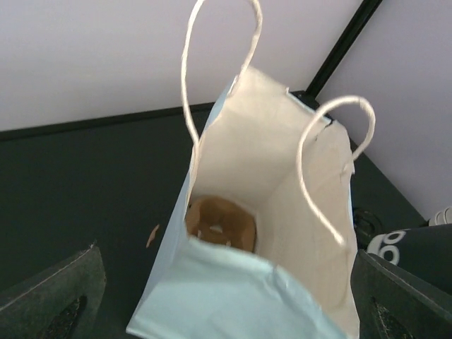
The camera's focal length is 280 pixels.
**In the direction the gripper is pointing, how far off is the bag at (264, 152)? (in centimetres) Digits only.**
25.9

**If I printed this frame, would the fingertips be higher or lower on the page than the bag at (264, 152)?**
Lower

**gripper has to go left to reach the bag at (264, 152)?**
Nope

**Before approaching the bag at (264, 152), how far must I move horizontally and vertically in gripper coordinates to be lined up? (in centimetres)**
4.4 to the right and 6.0 down

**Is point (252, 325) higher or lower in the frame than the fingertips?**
Lower

